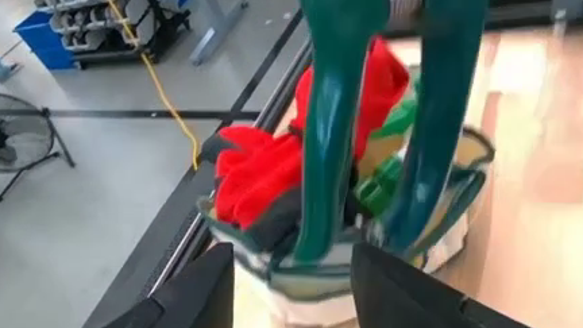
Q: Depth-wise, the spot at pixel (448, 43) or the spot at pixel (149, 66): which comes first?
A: spot at pixel (448, 43)
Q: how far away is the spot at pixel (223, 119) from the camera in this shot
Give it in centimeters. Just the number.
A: 220
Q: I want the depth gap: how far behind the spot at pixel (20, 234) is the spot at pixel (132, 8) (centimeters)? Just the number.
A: 63
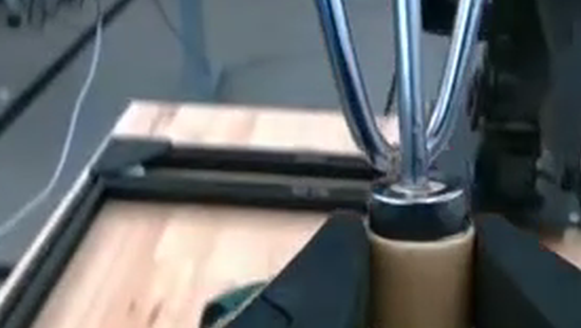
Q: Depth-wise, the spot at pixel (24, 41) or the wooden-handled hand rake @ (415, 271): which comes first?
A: wooden-handled hand rake @ (415, 271)
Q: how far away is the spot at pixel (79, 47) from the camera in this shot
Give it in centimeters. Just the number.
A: 294
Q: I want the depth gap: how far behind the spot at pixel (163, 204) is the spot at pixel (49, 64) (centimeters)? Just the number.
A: 219
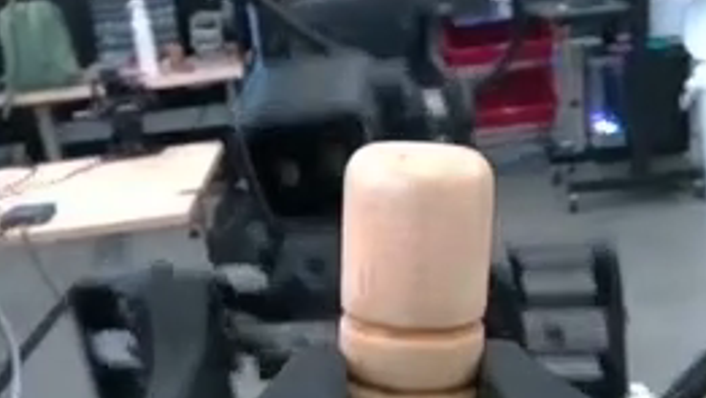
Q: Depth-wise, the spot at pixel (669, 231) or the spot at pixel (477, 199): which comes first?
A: spot at pixel (477, 199)
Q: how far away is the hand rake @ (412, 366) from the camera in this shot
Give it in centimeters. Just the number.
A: 10
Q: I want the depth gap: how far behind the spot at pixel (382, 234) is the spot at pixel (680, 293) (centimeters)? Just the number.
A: 299
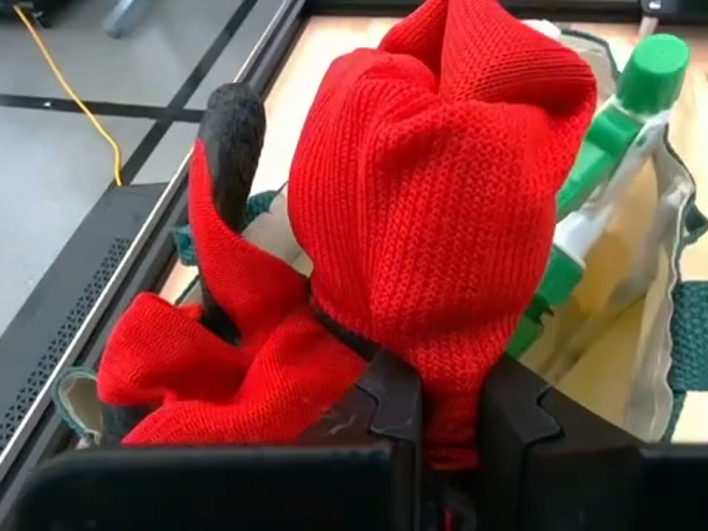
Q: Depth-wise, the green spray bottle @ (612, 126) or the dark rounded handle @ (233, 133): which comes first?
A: green spray bottle
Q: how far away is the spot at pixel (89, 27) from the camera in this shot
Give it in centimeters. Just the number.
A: 216
